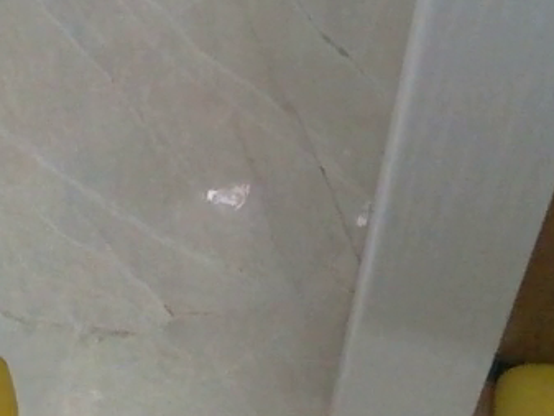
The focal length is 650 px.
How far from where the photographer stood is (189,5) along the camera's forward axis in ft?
0.31

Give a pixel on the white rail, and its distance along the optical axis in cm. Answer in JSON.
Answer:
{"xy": [517, 79], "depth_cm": 7.3}

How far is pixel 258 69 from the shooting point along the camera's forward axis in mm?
97

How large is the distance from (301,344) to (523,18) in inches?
2.92

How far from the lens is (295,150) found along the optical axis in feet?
0.34

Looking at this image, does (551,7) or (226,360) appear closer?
(551,7)

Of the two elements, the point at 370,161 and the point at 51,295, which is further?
the point at 51,295

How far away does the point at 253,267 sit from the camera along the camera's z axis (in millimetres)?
117

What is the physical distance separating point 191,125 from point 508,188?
50mm

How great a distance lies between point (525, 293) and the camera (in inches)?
4.24

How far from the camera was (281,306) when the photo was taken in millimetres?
120

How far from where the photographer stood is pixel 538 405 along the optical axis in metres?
0.09

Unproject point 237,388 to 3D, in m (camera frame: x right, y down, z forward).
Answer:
(-0.008, 0.036, 0.133)

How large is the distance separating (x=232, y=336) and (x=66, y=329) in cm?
3.6

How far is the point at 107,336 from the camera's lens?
13.4 cm

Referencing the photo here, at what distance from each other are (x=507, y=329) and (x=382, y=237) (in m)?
0.04

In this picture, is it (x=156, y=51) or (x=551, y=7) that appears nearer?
(x=551, y=7)

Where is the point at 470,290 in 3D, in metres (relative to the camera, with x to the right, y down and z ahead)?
(0.026, 0.011, 0.089)
